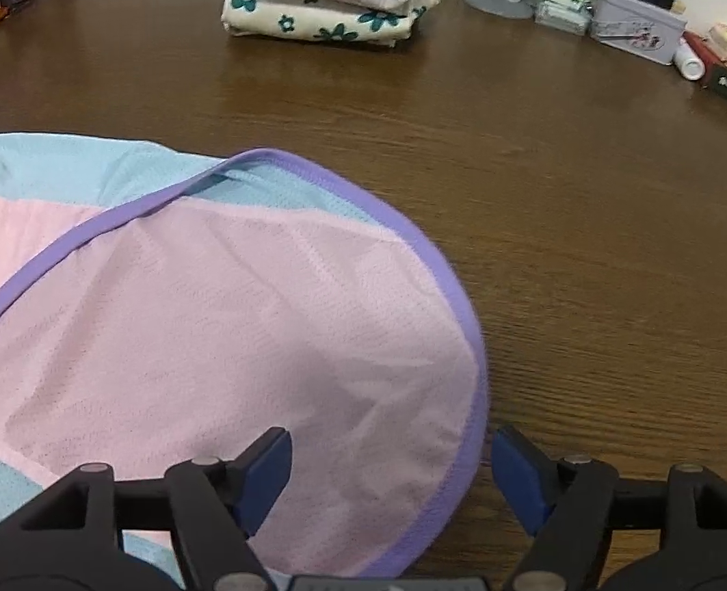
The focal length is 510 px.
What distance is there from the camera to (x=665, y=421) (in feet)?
0.65

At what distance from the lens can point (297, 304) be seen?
0.22 meters

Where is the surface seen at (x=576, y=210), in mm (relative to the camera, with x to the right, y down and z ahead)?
(125, -51, 281)

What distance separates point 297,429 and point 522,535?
93 mm

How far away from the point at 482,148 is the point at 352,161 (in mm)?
85

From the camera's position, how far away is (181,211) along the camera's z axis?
253 mm

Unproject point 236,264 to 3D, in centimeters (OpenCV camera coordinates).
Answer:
(-5.9, -1.5, 23.3)

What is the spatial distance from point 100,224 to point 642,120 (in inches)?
16.05

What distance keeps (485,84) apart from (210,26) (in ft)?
0.85

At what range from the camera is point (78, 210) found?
0.827 feet

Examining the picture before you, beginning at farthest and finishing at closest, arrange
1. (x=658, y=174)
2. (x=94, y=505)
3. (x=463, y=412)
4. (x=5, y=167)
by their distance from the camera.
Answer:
(x=658, y=174) → (x=5, y=167) → (x=463, y=412) → (x=94, y=505)

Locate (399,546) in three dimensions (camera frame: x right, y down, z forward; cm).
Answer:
(1.2, 8.7, 16.2)

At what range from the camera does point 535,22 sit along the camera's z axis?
0.48 metres

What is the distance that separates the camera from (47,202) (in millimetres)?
255

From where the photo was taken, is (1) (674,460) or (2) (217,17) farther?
(2) (217,17)

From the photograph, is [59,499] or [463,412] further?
[463,412]

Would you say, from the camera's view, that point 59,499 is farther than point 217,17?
No

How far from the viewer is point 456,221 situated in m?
0.27

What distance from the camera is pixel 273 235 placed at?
9.66 inches

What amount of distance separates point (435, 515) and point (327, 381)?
6.7cm

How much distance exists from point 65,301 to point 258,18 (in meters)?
0.28

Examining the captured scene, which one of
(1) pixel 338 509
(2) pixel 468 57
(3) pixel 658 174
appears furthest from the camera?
(2) pixel 468 57

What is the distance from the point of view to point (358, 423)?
0.620 feet
